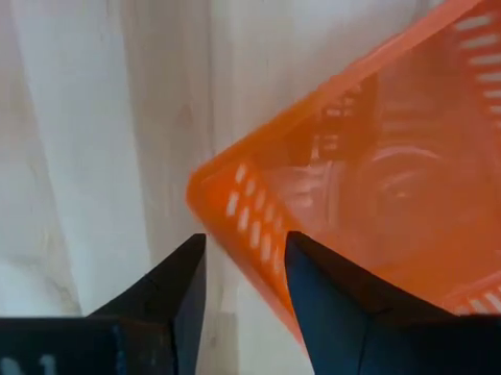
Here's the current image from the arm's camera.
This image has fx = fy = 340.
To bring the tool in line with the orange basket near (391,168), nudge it right.
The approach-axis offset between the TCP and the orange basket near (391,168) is 4 cm.
